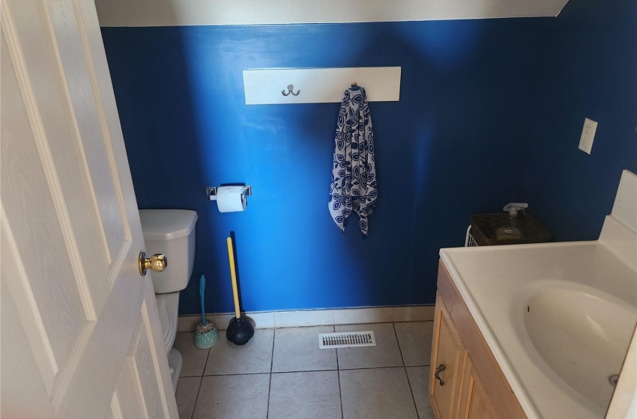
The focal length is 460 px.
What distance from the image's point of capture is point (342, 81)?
6.19 ft

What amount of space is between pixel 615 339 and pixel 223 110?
1.57m

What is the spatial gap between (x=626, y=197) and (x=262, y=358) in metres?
1.64

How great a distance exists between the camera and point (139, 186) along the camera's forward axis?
207cm

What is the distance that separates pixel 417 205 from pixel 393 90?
21.8 inches

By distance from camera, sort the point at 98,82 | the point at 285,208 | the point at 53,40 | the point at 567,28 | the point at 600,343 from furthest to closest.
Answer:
1. the point at 285,208
2. the point at 567,28
3. the point at 600,343
4. the point at 98,82
5. the point at 53,40

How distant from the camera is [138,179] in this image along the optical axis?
2051 mm

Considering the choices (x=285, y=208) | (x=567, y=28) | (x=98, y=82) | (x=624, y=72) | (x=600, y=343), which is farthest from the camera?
(x=285, y=208)

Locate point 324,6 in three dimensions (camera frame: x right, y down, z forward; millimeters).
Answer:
(24, -757, 1714)

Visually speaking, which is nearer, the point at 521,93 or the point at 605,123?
the point at 605,123

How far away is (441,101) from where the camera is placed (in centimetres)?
195

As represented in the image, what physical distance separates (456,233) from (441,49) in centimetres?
86

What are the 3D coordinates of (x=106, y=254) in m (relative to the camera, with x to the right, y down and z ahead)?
(-0.43, 0.09, 0.94)

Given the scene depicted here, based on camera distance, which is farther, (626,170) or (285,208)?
(285,208)

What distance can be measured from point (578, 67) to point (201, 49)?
142cm

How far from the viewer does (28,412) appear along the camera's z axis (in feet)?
1.96

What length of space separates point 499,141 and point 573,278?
86 cm

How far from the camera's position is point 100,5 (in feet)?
5.53

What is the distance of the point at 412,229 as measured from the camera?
2203 mm

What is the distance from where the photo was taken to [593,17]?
157 centimetres

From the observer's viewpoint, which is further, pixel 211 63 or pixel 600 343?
pixel 211 63

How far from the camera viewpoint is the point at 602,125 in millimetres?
1523

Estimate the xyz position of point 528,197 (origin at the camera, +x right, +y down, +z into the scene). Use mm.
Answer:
(947, -56, 2074)
